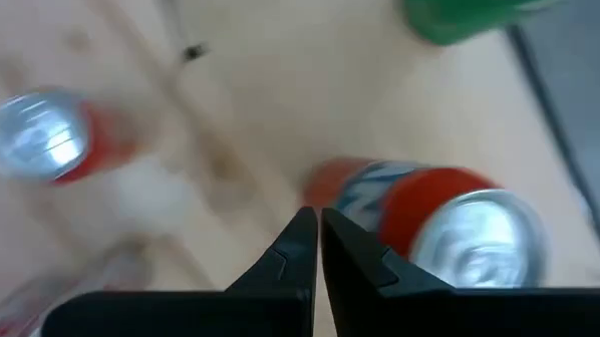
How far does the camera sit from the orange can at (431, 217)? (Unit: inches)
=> 4.3
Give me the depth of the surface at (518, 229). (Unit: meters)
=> 0.118
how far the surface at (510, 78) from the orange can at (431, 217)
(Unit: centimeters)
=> 21.0
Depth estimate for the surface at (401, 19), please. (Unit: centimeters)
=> 23.1
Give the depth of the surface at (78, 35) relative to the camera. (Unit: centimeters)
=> 30.7
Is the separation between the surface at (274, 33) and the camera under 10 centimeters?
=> no
